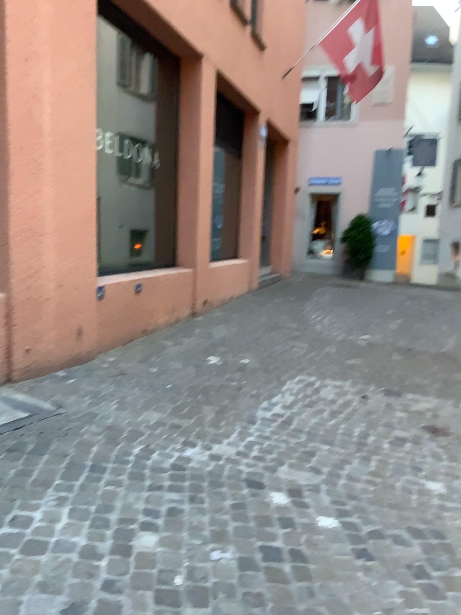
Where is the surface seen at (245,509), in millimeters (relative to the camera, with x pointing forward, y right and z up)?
(2301, 69, -941)

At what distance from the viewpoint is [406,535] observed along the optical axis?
2260 mm

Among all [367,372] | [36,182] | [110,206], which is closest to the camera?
[36,182]

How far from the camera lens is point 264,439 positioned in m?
3.08

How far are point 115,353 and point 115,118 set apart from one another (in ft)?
6.63

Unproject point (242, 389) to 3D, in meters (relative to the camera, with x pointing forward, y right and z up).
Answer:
(3.91, 0.10, -0.68)

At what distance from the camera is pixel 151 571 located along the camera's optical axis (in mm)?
1825

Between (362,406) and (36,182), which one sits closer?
(36,182)

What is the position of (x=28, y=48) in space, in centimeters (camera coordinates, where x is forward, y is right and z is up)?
(346, -136, 172)

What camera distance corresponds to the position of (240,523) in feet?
7.17

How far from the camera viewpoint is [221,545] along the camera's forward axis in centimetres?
203

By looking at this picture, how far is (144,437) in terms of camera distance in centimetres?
289

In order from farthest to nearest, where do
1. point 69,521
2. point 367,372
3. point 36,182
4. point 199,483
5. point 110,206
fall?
1. point 367,372
2. point 110,206
3. point 36,182
4. point 199,483
5. point 69,521

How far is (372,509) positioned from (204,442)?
38.8 inches

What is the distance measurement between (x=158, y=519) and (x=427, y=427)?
2209 millimetres

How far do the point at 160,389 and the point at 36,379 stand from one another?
2.95ft

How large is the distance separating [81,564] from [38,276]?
2347 millimetres

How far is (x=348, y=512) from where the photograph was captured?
239 cm

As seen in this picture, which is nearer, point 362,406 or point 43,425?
point 43,425

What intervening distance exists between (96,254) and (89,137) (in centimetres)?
92

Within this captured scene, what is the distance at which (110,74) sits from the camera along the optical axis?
4203 millimetres

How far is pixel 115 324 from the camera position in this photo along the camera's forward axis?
15.2ft

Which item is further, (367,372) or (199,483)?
(367,372)
